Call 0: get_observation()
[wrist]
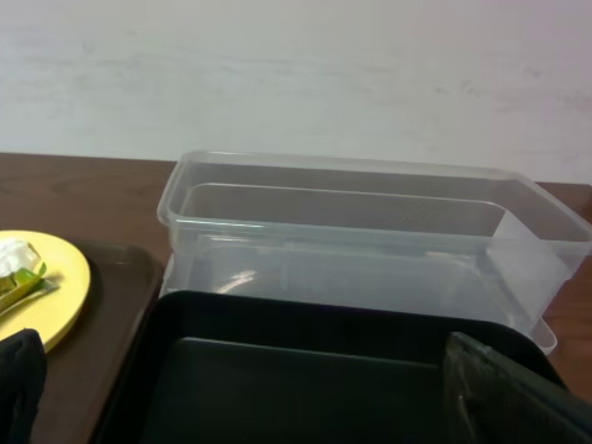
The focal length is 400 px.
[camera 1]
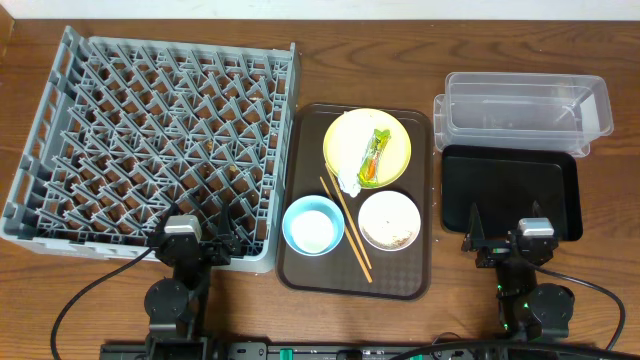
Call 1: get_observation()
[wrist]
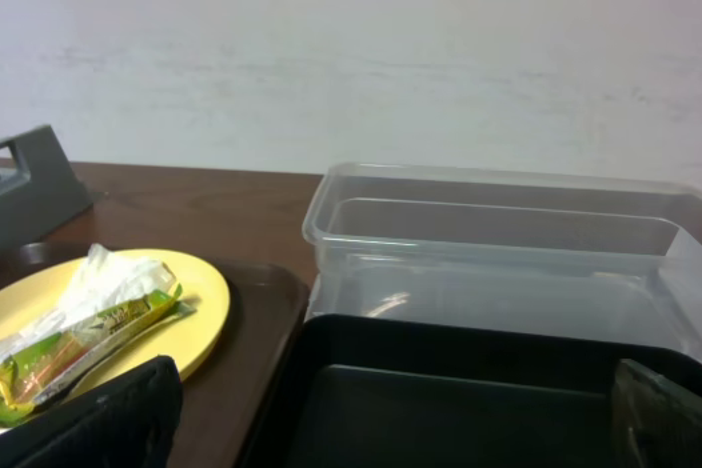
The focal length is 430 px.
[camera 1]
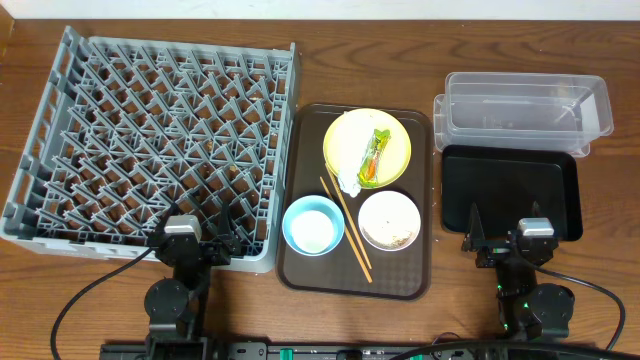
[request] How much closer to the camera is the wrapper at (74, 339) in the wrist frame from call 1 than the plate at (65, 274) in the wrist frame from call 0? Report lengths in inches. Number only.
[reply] 2.8
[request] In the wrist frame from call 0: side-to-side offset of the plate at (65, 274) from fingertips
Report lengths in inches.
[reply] 6.0 left
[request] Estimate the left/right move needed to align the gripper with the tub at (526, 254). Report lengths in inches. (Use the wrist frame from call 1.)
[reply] 3.6 right
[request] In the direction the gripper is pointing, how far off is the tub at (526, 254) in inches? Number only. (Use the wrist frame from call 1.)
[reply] 7.4
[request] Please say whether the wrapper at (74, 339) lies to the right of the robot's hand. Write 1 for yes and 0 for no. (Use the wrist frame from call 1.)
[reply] 0
